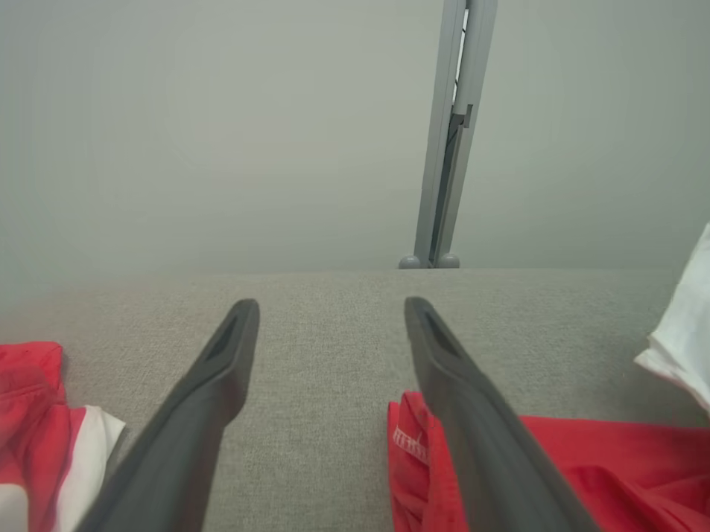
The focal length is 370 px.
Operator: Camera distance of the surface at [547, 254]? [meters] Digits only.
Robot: 0.721
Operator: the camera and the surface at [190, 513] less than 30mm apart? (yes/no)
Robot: no
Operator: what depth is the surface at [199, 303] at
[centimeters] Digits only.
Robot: 33.7
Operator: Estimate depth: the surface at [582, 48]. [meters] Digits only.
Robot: 0.555
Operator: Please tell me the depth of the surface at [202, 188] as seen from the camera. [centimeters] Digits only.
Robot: 61.8
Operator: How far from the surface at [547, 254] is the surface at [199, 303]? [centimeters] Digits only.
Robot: 64.9
